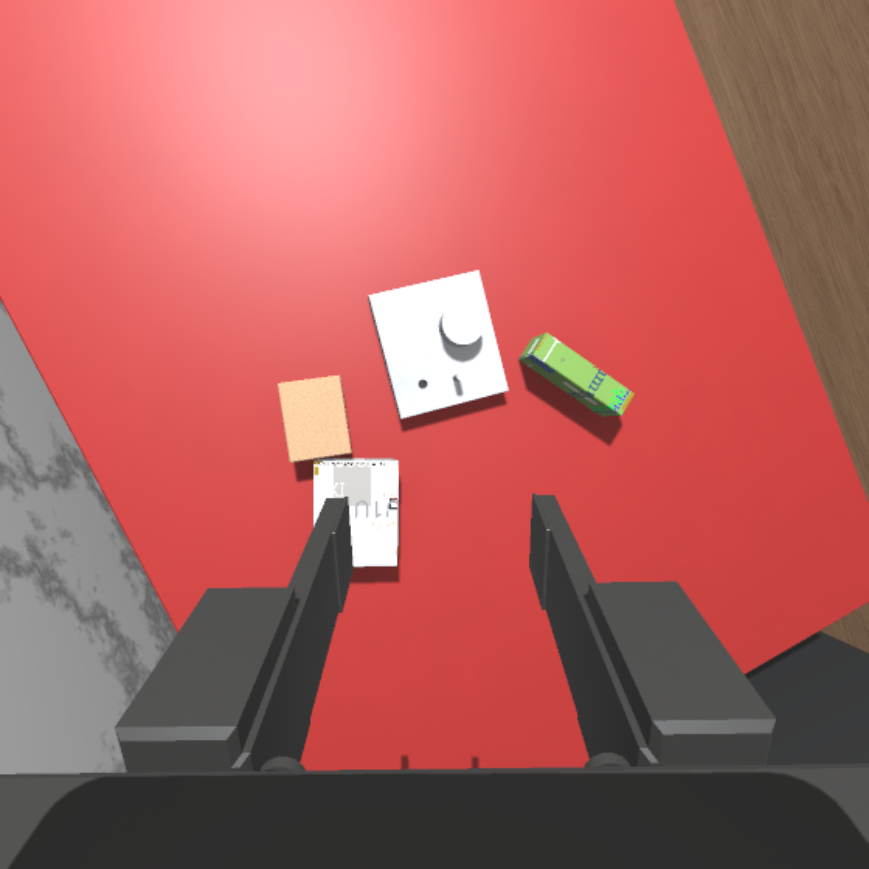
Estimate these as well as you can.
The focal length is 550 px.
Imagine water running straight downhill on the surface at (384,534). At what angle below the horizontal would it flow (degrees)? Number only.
0
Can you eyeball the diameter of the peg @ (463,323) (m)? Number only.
0.032
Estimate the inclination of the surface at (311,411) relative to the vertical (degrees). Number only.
90
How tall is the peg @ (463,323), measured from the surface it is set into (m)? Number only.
0.017
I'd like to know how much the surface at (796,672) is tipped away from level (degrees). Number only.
90
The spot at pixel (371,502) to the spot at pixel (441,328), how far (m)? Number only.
0.143
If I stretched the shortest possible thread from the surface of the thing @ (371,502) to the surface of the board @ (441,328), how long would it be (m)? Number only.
0.032
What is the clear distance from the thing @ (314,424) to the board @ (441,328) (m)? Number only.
0.037
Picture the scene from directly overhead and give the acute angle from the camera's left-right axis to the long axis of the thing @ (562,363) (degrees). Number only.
33
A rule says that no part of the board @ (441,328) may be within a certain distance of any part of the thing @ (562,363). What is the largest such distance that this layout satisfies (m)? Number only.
0.019
